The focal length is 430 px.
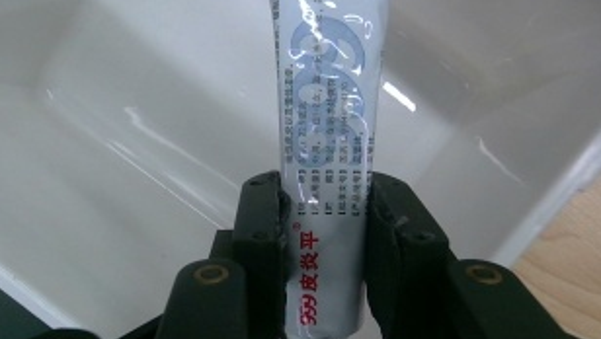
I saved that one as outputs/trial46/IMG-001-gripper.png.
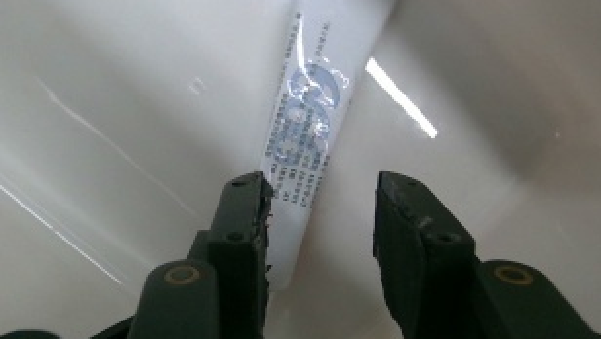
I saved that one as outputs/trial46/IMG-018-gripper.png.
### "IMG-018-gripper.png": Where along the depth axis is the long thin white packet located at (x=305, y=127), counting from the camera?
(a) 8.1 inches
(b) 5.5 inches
(b)

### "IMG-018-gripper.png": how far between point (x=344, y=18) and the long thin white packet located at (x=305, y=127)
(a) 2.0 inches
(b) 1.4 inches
(b)

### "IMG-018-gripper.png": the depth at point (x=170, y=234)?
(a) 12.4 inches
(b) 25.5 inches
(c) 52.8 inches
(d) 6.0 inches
(d)

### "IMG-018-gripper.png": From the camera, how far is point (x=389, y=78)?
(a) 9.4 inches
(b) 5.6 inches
(b)

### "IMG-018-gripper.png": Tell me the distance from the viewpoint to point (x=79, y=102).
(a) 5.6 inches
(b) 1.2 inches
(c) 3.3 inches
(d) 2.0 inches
(a)

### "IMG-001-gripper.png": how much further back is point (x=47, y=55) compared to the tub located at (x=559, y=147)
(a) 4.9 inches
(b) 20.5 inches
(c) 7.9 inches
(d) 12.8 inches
(a)

